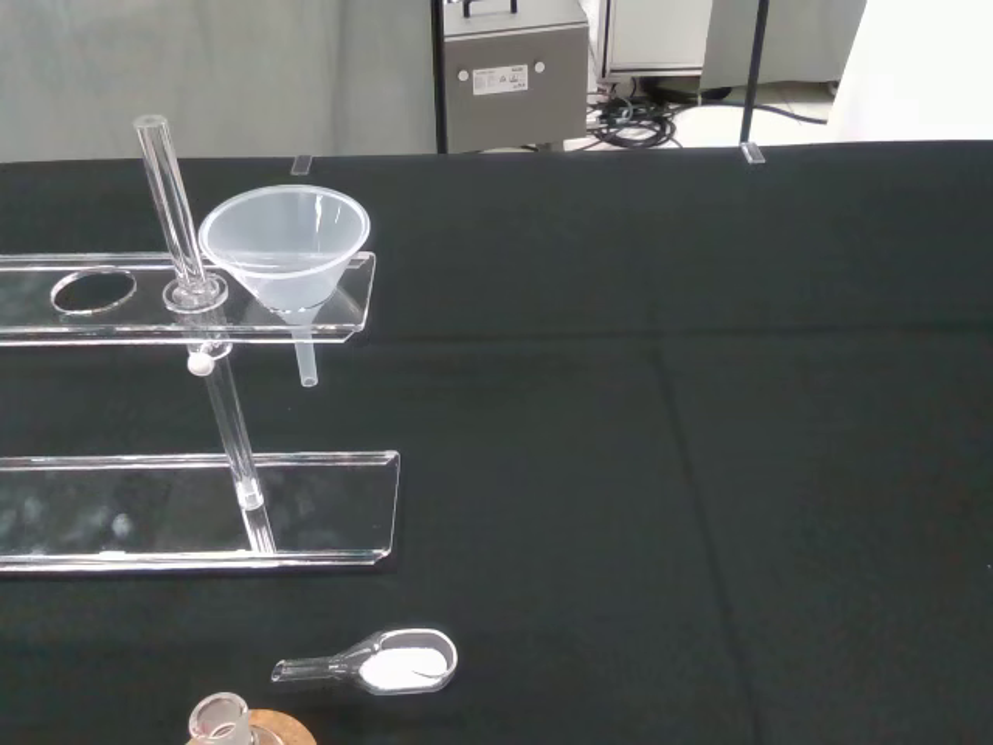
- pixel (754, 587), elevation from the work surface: 0.000 m.
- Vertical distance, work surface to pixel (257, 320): 0.181 m.
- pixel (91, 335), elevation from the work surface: 0.178 m.
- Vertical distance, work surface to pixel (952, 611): 0.000 m.
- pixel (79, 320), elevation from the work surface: 0.182 m.
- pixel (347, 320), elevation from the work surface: 0.185 m.
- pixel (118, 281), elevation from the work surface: 0.183 m.
